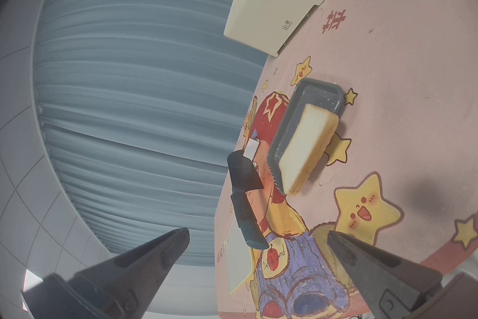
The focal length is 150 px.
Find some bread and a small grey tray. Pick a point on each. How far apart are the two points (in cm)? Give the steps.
Bread: at (317, 127), depth ≈ 13.2 cm
Small grey tray: at (313, 91), depth ≈ 18.5 cm
Difference in the image plane ≈ 6.5 cm
Depth difference = 18.5 − 13.2 = 5.3 cm
Straight-line distance = √(difference in the image plane² + depth difference²) = √(6.5² + 5.3²) = 8.4 cm
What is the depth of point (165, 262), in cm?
6.8
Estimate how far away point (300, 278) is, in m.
0.144
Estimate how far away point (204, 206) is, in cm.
158.3
